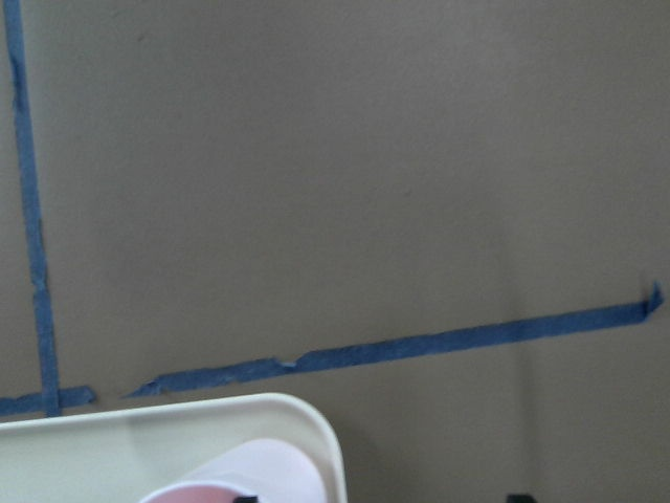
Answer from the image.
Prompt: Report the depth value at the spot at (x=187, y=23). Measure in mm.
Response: 269 millimetres

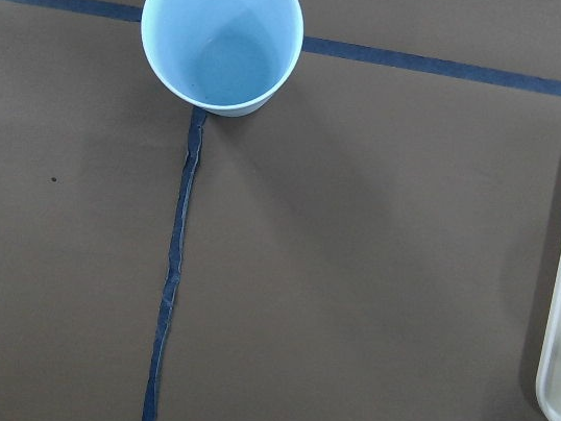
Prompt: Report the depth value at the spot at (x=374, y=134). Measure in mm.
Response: 318 millimetres

